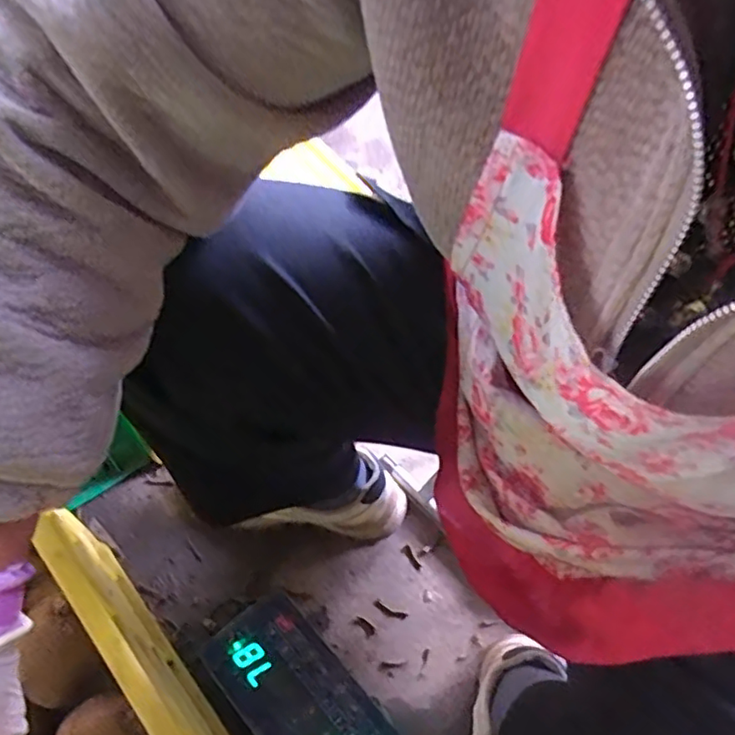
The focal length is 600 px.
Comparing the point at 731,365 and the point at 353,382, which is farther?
the point at 353,382

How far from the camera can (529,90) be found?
0.22 m

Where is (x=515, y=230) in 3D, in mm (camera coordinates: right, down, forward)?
(59, -53, 262)

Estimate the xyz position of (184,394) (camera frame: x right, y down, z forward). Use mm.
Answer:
(-111, 18, 357)

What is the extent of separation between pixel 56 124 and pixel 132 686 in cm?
26.2

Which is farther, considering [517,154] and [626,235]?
[517,154]

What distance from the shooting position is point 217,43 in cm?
22.9

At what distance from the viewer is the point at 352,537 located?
70.5cm

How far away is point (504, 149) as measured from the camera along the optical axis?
24.0cm

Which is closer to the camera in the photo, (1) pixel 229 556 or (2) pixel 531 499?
(2) pixel 531 499

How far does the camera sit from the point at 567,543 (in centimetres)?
35.0

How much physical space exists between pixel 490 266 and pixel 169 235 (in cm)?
14.7

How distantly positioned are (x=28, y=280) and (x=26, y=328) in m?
0.02

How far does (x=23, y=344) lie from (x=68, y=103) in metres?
0.09

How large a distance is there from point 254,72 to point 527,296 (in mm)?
136

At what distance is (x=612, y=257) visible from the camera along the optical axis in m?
0.22

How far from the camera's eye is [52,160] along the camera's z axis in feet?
0.78

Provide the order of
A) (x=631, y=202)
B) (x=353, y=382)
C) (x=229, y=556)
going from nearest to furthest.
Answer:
1. (x=631, y=202)
2. (x=353, y=382)
3. (x=229, y=556)

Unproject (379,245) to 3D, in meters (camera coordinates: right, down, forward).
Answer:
(0.006, -0.076, 0.409)

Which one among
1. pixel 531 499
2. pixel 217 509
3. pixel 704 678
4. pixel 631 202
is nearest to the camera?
pixel 631 202

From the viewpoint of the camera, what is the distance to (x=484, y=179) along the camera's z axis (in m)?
0.25

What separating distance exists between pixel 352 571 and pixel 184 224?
52.3 centimetres

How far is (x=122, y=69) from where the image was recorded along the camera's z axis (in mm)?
225
